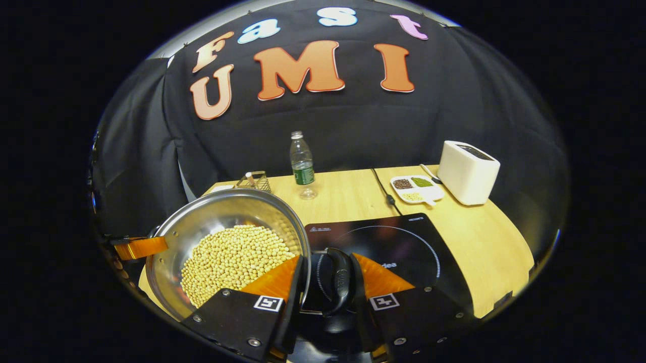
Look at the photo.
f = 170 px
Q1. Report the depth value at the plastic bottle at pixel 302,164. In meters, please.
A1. Looks like 0.455 meters.

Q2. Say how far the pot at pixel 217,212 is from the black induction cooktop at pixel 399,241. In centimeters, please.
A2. My estimate is 33.1 centimeters.

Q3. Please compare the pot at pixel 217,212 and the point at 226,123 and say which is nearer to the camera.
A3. That would be the pot at pixel 217,212.

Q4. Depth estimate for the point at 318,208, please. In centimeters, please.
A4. Roughly 46.2 centimeters.

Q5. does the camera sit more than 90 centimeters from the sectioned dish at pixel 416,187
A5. no

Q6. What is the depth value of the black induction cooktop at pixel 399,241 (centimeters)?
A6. Roughly 25.6 centimeters from the viewpoint.

